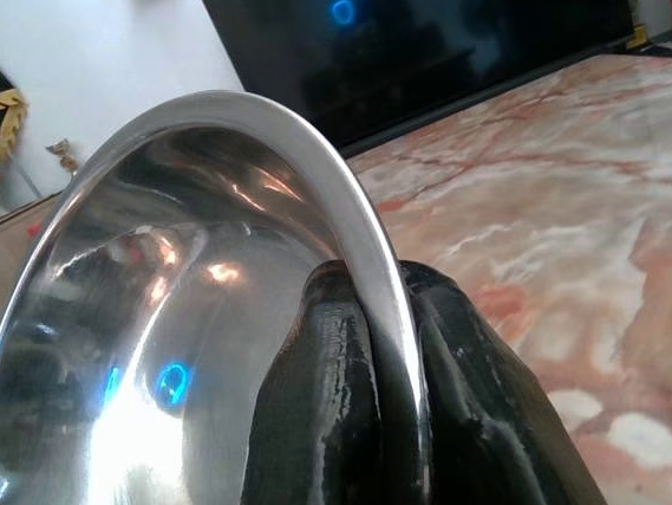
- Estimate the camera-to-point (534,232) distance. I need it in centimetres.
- roughly 38.7 cm
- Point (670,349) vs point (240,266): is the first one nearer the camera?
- no
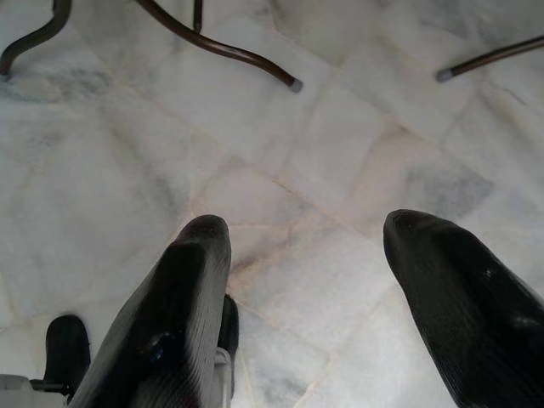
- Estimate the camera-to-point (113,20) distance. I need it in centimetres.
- roughly 81.5 cm
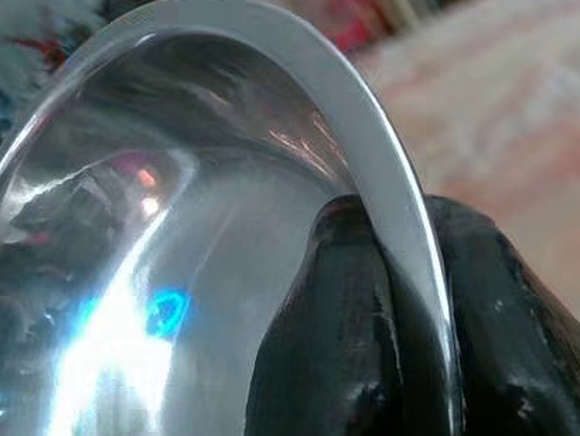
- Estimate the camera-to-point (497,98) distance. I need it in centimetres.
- roughly 42.5 cm
